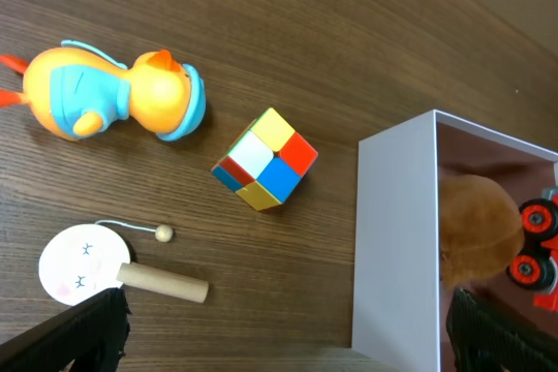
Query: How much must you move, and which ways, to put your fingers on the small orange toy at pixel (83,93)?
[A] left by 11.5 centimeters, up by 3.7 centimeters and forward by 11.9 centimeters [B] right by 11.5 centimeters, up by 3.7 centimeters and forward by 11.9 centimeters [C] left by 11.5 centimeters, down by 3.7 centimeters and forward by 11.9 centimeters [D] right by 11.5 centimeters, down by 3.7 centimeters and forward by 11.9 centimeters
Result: A
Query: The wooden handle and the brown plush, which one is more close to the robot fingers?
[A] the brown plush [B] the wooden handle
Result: B
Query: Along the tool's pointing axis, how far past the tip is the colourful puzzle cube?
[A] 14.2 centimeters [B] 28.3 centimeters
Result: A
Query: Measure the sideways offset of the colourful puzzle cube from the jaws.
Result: Left by 1.5 centimeters.
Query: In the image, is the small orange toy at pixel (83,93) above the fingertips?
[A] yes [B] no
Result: A
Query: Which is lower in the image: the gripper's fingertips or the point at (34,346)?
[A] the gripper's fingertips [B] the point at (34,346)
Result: B
